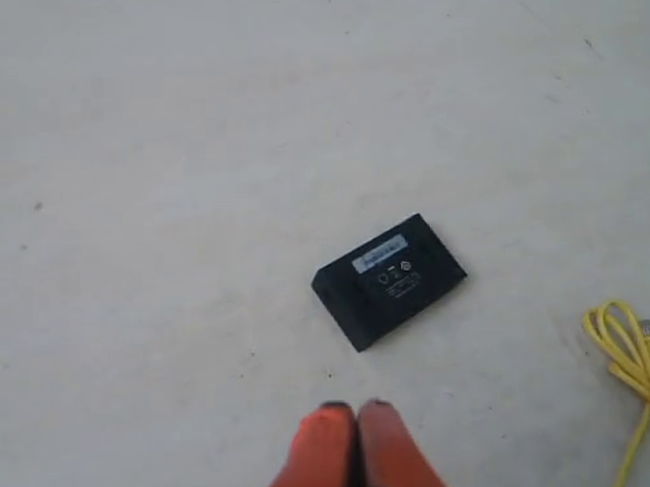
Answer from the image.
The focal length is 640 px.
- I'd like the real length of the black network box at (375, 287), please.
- 0.084 m end to end.
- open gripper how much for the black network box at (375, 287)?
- 0.054 m wide.
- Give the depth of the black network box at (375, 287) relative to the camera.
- Its depth is about 0.384 m.
